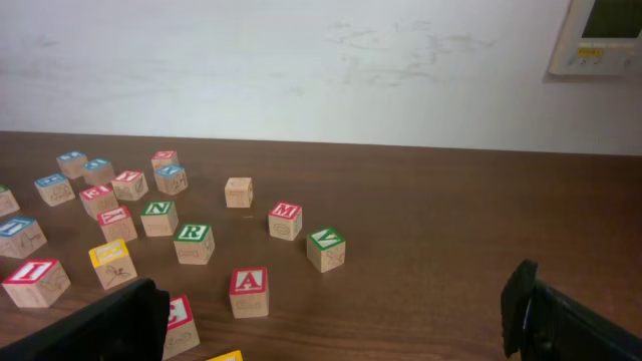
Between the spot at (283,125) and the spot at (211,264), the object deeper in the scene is the spot at (283,125).
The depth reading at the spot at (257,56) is 559 mm.
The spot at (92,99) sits 623 mm from the camera.
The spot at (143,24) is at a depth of 548 mm.
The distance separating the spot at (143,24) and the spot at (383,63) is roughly 412 mm.
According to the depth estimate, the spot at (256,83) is 582 mm from the camera.
